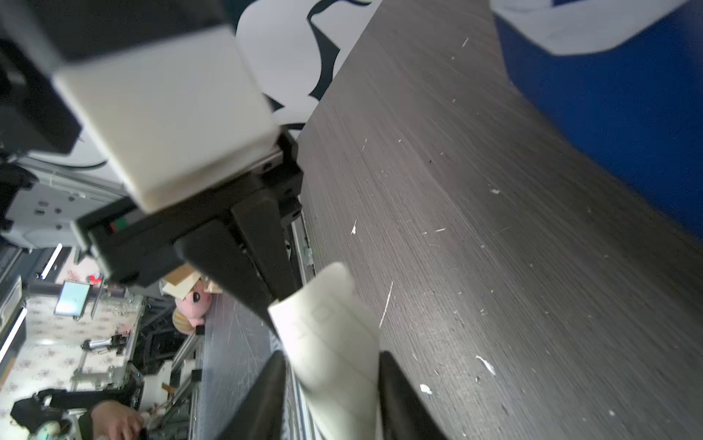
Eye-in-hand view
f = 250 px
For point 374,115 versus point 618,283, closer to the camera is point 618,283.
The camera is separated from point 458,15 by 29.8 centimetres.
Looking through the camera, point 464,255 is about 22.6 centimetres away.
